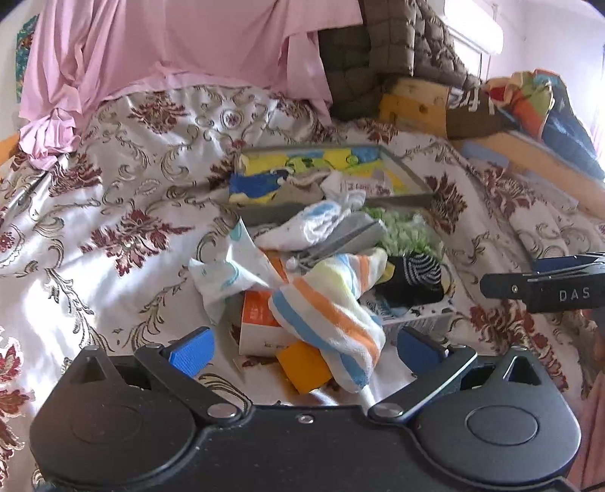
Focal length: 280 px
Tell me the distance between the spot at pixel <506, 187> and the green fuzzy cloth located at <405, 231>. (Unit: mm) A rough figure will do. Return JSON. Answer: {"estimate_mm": 261}
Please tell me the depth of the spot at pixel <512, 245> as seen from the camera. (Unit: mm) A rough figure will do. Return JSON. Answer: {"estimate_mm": 371}
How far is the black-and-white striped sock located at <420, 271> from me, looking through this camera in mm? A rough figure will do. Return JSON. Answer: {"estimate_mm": 292}
